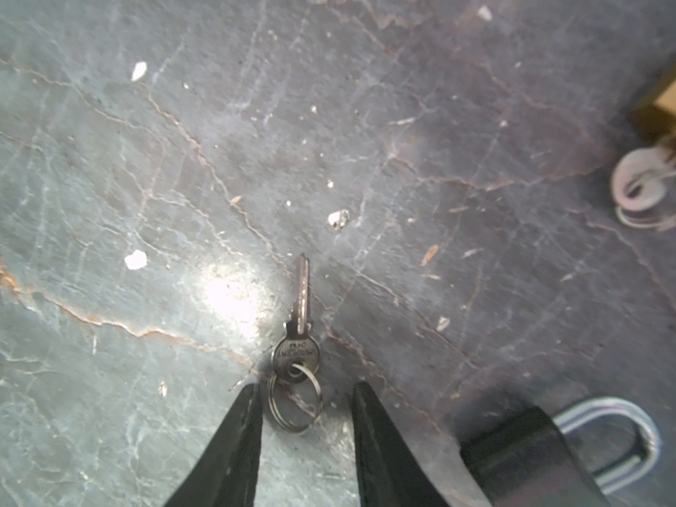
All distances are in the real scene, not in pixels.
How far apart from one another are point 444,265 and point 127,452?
0.446 ft

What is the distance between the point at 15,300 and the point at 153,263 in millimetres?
60

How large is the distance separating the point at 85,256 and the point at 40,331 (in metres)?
0.036

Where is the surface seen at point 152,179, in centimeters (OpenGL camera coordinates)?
(-6.4, 2.4, -9.0)

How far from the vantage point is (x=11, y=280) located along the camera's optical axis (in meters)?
0.096

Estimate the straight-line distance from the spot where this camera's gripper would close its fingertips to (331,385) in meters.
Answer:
0.011

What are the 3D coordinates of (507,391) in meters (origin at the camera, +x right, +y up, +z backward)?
(0.054, -0.042, -0.101)

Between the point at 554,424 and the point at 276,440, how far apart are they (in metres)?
0.087

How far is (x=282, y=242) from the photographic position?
9.4cm

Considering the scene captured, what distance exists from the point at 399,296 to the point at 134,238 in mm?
94

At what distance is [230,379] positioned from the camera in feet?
0.331

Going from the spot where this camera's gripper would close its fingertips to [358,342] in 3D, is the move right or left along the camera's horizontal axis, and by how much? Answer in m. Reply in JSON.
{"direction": "right", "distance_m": 0.018}

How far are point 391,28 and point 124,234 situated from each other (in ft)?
0.354

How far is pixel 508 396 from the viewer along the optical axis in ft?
0.331

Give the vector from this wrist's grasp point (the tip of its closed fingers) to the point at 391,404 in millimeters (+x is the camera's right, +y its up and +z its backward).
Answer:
(29, -1, -6)

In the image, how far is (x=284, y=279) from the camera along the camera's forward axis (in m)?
0.095

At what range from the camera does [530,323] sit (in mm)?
97

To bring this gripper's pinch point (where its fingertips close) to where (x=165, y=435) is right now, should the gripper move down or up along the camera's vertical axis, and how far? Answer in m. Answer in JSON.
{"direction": "down", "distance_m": 0.018}

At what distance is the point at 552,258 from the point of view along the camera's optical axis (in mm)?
94

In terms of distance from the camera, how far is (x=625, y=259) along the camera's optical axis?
0.309ft

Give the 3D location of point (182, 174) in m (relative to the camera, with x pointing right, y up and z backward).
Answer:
(-0.053, 0.025, -0.090)

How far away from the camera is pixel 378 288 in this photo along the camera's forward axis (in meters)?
0.096
